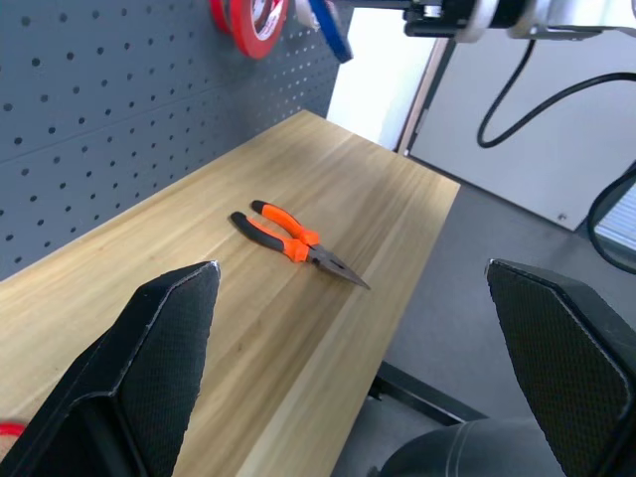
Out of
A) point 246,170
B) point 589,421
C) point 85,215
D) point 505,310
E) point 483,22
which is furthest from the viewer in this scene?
point 246,170

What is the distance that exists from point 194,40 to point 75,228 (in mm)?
207

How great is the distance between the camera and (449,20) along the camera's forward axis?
0.24 metres

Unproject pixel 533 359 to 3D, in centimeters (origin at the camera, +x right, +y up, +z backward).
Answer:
(4.6, -2.5, -8.2)

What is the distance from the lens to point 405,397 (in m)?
0.88

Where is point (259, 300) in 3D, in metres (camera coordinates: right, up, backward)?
(-0.050, -0.055, -0.352)

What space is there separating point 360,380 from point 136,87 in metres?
0.32

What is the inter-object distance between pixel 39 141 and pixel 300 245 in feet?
0.76

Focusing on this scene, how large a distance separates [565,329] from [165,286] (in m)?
0.08

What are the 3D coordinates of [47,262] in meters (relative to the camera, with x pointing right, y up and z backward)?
(-0.225, -0.020, -0.326)

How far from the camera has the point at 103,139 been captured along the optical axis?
1.106 ft

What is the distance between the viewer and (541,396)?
0.258ft

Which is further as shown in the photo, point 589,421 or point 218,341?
point 218,341

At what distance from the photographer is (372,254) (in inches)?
17.10

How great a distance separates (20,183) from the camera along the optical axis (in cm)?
29.0

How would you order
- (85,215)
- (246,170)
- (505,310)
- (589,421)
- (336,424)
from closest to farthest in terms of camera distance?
(589,421) < (505,310) < (336,424) < (85,215) < (246,170)

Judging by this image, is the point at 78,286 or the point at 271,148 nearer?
the point at 78,286

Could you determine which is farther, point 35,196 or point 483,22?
point 35,196

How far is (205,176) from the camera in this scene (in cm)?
45.6

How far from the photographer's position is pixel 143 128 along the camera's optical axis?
36.7 centimetres

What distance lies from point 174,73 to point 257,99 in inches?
6.70

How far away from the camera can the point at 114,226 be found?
0.37 metres

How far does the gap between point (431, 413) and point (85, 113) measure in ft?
2.86
